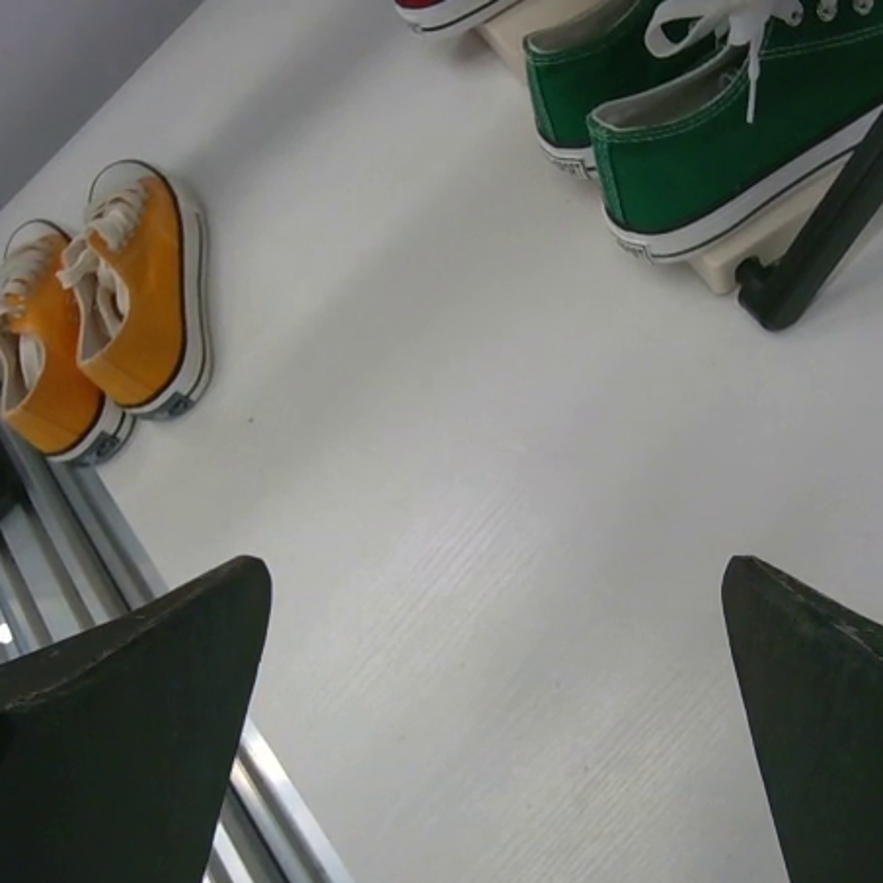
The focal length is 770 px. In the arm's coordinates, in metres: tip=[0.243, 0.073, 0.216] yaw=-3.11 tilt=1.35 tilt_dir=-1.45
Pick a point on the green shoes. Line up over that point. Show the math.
Green shoes: pixel (747, 88)
Going straight down, the gripper lands at: (666, 724)
Offset right in the image ≈ 0.073 m
Offset up in the image ≈ 0.246 m
Image right, in the arm's axes = (cos(yaw), sin(yaw)) = (cos(-3.11), sin(-3.11)) = (-1.000, -0.032)
Image up, in the arm's axes = (-sin(yaw), cos(yaw)) = (0.032, -1.000)
Move = offset right × image right + offset up × image up = 0.073 × (-1.000, -0.032) + 0.246 × (0.032, -1.000) = (-0.065, -0.248) m
Target = tip + move = (0.243, 0.073) + (-0.065, -0.248) = (0.178, -0.175) m
Length of the move = √((-0.065)² + (-0.248)²) = 0.256 m
Lined up before the move (within 0.02 m)? 0.256 ≥ 0.02, so no
